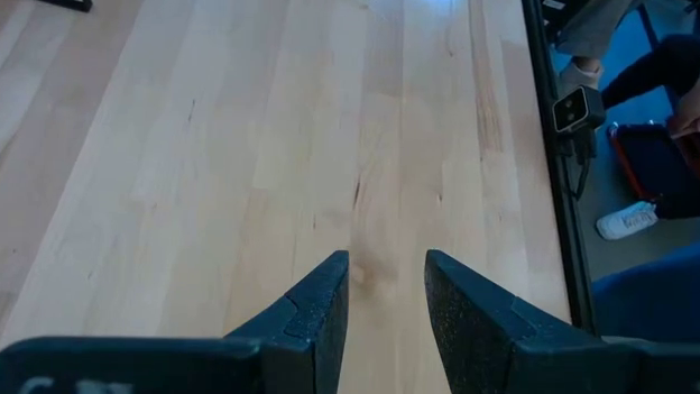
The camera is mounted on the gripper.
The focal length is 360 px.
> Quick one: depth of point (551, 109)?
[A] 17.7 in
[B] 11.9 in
A
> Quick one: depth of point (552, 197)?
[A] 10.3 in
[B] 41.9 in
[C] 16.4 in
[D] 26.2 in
C
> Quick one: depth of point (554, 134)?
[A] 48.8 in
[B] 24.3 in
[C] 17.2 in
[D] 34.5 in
C
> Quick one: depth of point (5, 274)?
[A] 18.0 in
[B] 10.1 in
B
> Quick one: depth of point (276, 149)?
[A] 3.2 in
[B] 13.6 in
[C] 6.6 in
B
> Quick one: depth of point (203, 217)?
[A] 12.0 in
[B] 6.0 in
A
